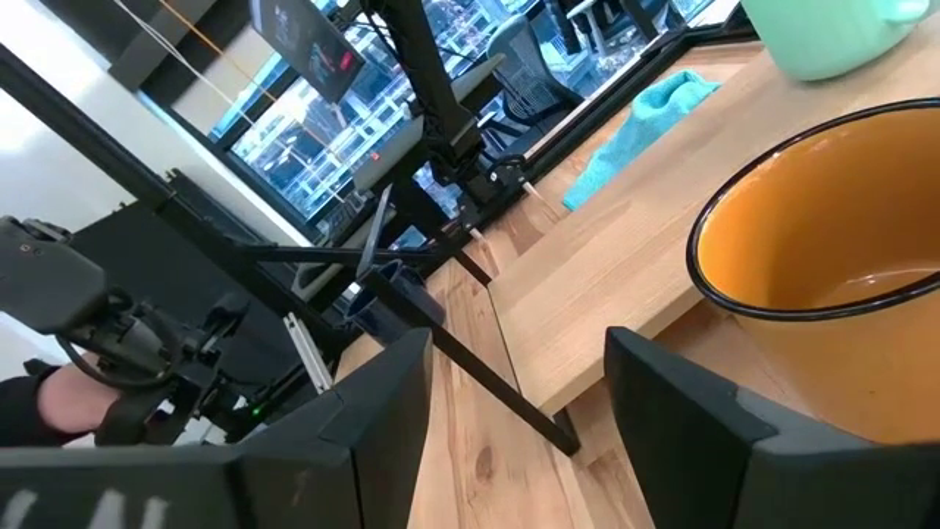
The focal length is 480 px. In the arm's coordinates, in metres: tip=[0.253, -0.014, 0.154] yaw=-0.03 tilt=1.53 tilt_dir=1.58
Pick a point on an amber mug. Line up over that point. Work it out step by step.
Amber mug: at (823, 296)
Going straight down, the gripper lands: below the picture
Gap right in the picture ~ 0.092 m
Gap up in the picture ~ 0.121 m
Picture right, in the arm's axes = (cos(yaw), sin(yaw)) = (cos(-0.03), sin(-0.03)) = (1.000, -0.030)
Picture up, in the arm's axes = (-sin(yaw), cos(yaw)) = (0.030, 1.000)
Move = gap right * picture right + gap up * picture up = 0.092 * (1.000, -0.030) + 0.121 * (0.030, 1.000) = (0.096, 0.118) m
Target = tip + move = (0.253, -0.014) + (0.096, 0.118) = (0.349, 0.104) m
Distance to move = sqrt(0.096**2 + 0.118**2) = 0.152 m
Lined up already (within 0.02 m)? 0.152 >= 0.02, so no
